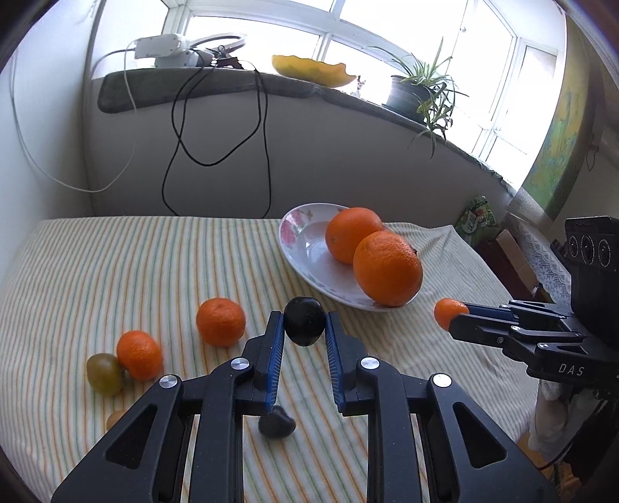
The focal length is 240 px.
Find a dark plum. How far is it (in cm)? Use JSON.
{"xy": [305, 321], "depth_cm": 11.3}
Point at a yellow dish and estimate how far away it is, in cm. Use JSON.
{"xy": [313, 70], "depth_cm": 36.9}
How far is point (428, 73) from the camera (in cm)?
45.3
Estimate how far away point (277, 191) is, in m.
0.523
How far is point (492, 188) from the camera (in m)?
0.743
